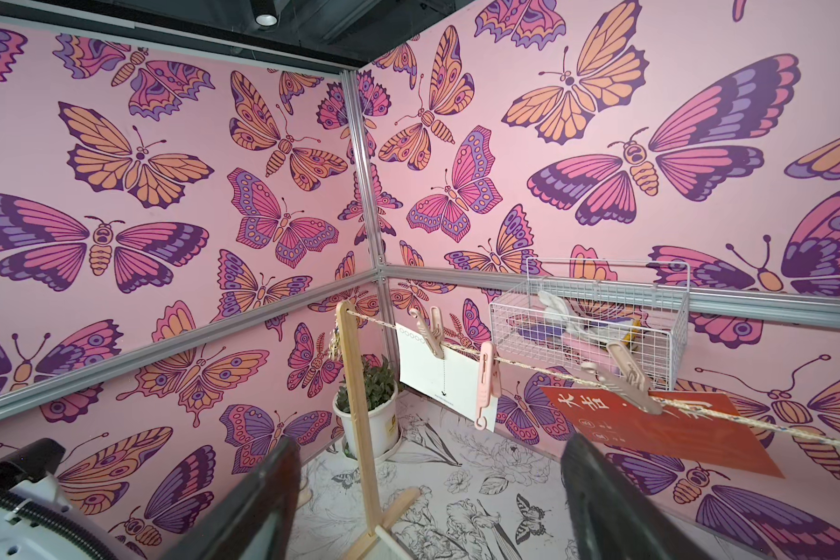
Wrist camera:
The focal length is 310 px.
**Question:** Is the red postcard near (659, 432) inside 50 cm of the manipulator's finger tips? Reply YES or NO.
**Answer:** YES

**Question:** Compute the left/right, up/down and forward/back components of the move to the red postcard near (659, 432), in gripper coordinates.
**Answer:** 17.6 cm to the right, 12.3 cm down, 10.6 cm forward

